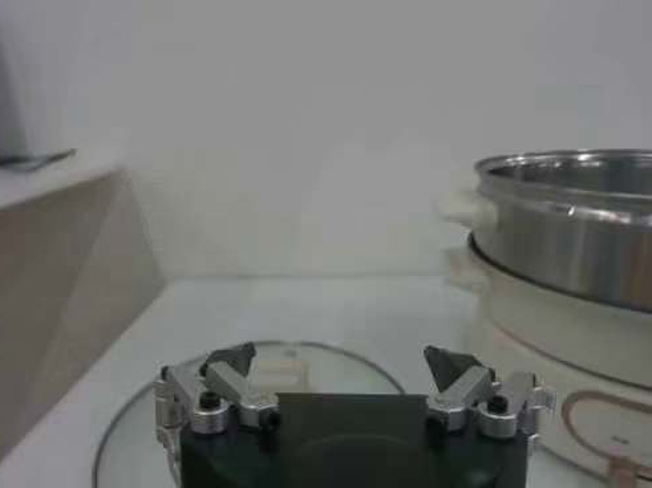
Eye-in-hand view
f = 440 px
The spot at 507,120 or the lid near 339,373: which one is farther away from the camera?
The spot at 507,120

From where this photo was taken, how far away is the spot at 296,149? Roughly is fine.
Roughly 69 centimetres

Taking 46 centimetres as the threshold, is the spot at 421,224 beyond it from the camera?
Yep

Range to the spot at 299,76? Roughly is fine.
Roughly 65 centimetres

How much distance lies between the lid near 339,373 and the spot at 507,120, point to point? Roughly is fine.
Roughly 45 centimetres

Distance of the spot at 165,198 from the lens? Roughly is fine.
Roughly 72 centimetres

